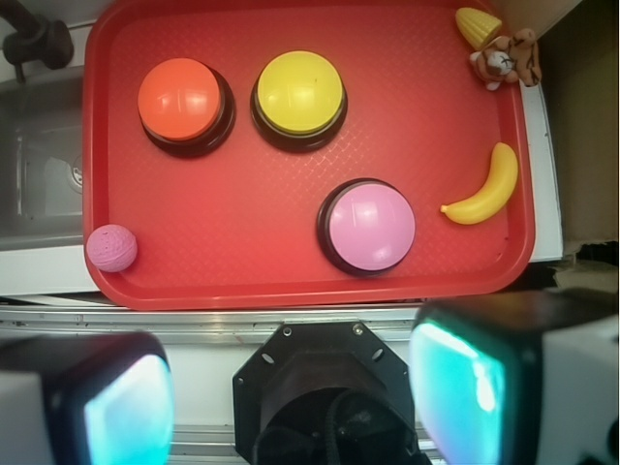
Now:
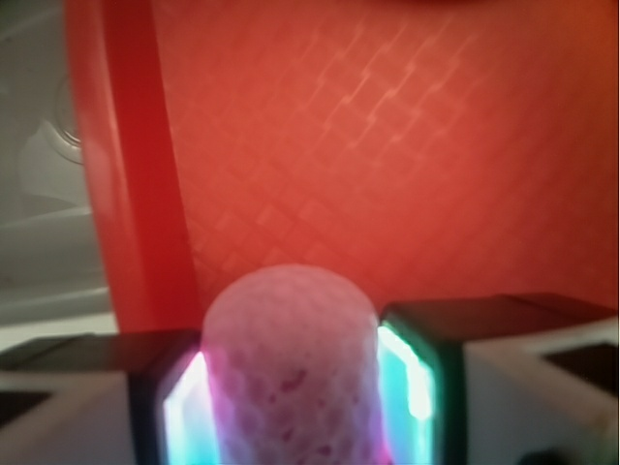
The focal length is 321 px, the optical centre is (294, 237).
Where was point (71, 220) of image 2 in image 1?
[70, 216]
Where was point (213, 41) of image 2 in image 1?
[123, 165]
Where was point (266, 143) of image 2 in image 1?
[134, 195]
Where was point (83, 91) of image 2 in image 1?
[84, 177]
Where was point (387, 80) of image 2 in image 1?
[168, 181]
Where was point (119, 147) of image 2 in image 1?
[92, 192]
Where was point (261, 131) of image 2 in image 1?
[133, 191]
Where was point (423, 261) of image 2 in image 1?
[175, 233]
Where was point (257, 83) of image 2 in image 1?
[133, 178]
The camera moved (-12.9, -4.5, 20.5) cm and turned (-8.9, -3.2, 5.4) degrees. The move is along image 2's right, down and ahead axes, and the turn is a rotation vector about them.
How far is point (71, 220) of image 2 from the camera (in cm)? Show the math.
Same point in image 1: (70, 216)
Lens distortion: too large to triangulate
Estimated depth: about 13.6 cm
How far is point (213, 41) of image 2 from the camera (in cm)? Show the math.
Same point in image 1: (123, 165)
Lens distortion: too large to triangulate
Estimated depth: about 8.0 cm
